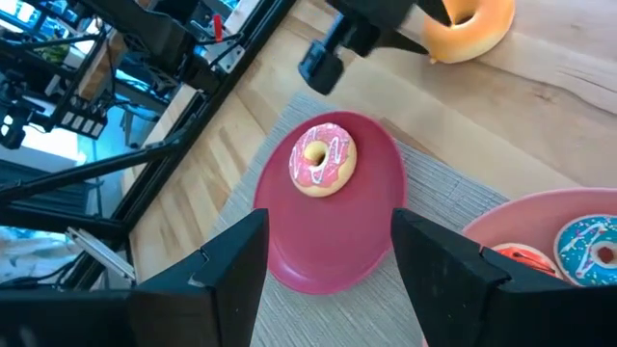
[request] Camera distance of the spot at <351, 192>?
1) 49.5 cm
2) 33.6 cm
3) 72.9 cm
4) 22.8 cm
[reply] 2) 33.6 cm
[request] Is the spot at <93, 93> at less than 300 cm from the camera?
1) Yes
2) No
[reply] 1) Yes
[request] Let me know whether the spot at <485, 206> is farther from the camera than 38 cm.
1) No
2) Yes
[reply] 1) No
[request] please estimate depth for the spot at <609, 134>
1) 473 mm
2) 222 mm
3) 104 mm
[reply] 2) 222 mm
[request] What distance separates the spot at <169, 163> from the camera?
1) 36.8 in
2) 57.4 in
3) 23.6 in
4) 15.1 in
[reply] 3) 23.6 in
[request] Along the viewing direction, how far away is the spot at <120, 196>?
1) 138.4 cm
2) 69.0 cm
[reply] 2) 69.0 cm
